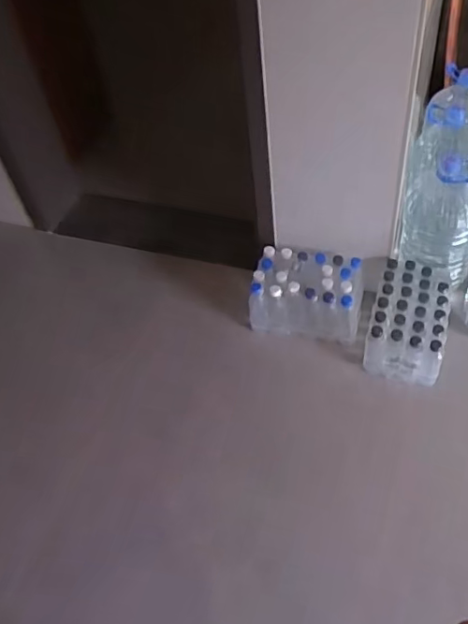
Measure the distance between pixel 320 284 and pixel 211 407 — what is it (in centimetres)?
46.0

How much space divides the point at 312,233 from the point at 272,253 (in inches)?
5.50

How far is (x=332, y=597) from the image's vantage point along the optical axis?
4.195 ft

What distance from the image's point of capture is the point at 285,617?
1276mm

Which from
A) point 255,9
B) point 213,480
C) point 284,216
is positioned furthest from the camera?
point 284,216

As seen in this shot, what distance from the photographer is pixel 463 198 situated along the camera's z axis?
1496mm

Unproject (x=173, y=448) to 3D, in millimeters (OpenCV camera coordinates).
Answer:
(-144, 346, 1460)

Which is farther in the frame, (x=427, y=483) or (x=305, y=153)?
(x=305, y=153)

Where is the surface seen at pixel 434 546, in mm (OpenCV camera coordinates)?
(471, 544, 1250)

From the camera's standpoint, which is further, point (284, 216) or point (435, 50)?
point (435, 50)

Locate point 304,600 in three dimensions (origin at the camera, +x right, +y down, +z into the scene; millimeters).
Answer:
(170, 661, 1284)

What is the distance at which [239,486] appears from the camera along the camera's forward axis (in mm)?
1425

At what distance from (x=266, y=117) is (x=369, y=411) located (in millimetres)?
847

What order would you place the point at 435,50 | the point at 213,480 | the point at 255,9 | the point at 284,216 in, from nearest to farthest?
1. the point at 255,9
2. the point at 213,480
3. the point at 284,216
4. the point at 435,50

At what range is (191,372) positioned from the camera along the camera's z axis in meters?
1.577

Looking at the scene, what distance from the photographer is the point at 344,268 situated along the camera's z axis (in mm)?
1642

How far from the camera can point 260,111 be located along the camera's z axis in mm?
1440

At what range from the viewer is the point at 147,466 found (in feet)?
4.725

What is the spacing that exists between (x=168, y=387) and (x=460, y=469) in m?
0.779

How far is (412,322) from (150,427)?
0.748m

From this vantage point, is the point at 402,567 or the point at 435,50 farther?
the point at 435,50

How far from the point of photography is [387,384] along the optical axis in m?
1.530

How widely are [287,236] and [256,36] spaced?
58.9 cm
